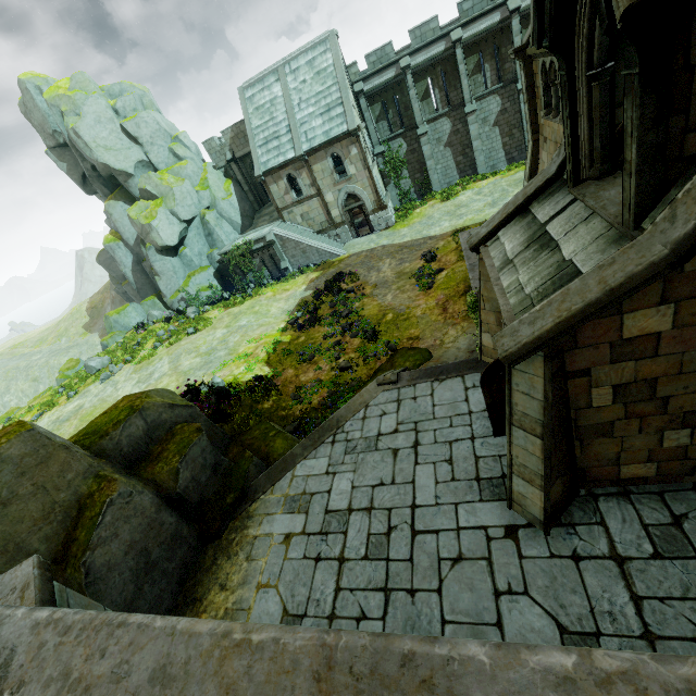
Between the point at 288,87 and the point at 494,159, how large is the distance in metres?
17.0

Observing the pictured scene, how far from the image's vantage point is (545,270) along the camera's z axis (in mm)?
5742

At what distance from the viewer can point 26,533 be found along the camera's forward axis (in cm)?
735

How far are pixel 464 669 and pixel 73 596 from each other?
4.79 m

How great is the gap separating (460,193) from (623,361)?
1018 inches

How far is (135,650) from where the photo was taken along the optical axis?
2625 mm

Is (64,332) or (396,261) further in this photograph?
(64,332)

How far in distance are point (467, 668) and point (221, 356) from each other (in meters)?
19.7

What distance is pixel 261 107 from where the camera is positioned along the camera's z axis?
27250mm

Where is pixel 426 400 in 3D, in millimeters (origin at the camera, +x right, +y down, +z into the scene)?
(2359, 1578, 10414)

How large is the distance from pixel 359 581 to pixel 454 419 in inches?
179

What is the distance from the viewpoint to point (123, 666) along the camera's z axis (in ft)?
8.43

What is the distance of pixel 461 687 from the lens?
5.83 ft

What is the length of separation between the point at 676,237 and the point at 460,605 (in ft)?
21.3

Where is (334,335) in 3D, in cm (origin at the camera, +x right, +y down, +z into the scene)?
(-71, -65, 1816)

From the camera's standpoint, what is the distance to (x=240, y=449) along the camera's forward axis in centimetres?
1177

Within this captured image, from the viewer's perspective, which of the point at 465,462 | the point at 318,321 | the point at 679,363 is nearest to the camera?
the point at 679,363

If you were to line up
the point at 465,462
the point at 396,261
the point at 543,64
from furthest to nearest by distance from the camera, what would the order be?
1. the point at 396,261
2. the point at 543,64
3. the point at 465,462

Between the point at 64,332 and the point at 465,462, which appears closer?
the point at 465,462

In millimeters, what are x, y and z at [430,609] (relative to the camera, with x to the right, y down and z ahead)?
(1499, 4774, 6352)

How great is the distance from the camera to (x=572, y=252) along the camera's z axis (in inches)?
214

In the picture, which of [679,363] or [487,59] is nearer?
[679,363]

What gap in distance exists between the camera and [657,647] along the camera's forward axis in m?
4.93
